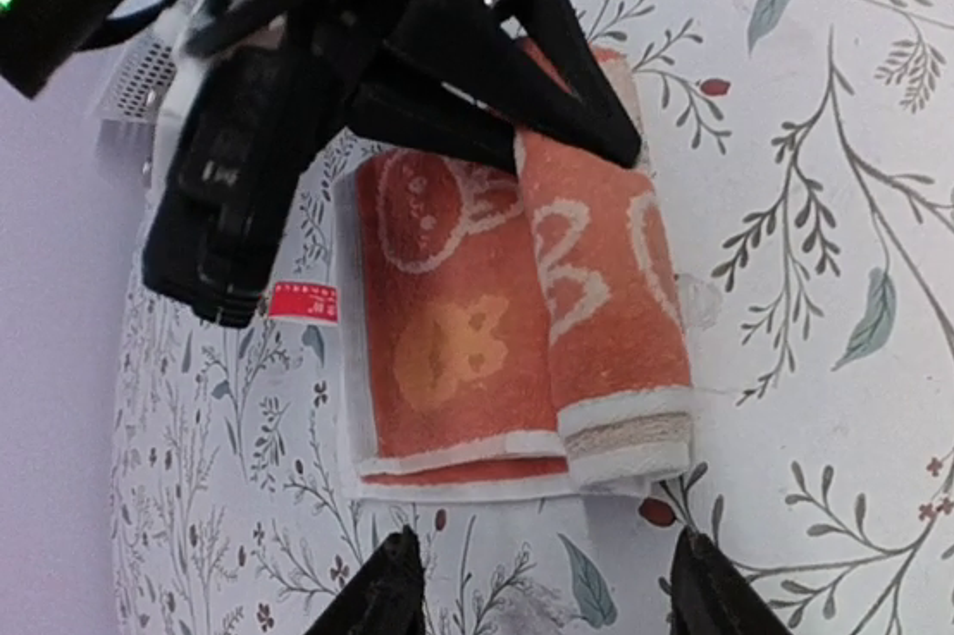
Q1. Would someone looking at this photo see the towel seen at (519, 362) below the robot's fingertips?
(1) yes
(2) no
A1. (2) no

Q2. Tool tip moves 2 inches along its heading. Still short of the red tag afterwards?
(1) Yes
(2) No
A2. (1) Yes

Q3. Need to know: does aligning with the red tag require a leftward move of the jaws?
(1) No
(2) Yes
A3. (2) Yes

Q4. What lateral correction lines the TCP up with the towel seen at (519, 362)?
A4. 0.3 inches to the left

